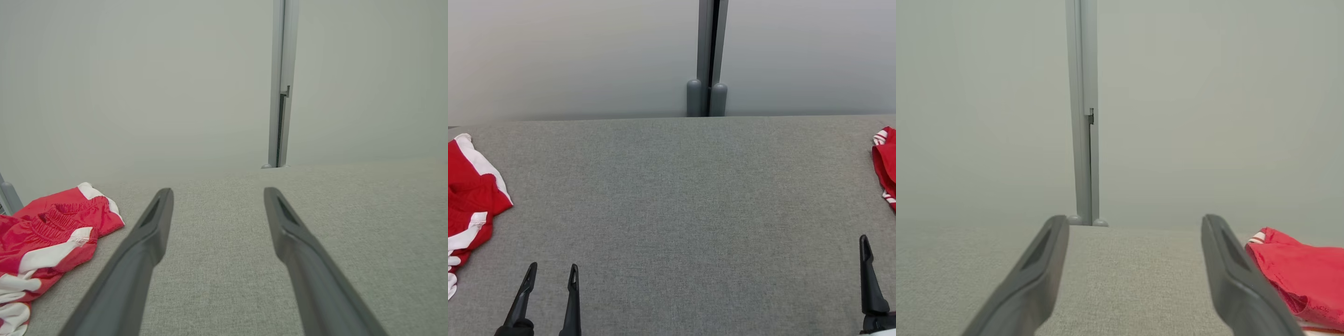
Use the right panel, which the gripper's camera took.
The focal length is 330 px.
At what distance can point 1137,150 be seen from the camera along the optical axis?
2.441 feet

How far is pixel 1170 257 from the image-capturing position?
0.39m

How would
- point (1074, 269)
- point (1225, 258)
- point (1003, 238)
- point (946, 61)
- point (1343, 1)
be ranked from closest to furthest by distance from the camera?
point (1225, 258) < point (1074, 269) < point (1003, 238) < point (1343, 1) < point (946, 61)

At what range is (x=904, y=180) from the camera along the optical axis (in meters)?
0.84

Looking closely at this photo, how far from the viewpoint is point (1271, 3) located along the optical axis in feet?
2.07

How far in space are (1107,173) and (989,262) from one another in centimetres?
42.4

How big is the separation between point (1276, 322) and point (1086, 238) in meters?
0.39

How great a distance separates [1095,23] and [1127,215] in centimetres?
42.6

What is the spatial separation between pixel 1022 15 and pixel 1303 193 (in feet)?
2.35

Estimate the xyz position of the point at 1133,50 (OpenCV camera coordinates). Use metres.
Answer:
(0.028, -0.237, 0.688)

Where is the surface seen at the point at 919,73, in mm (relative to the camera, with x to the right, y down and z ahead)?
(-451, -212, 761)

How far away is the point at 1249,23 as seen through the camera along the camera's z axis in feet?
2.12

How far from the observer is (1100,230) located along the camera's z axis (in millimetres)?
474

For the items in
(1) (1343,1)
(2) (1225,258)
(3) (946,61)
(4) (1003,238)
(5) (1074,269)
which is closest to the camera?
(2) (1225,258)

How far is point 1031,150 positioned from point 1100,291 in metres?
0.52

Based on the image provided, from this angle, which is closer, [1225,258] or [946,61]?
[1225,258]

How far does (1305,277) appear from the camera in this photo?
308mm

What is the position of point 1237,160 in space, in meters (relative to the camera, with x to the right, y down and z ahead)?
(0.258, -0.016, 0.721)

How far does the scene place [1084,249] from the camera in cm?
40.9

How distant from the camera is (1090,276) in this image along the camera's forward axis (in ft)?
1.14

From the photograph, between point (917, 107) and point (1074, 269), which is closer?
point (1074, 269)

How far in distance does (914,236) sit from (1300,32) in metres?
0.75
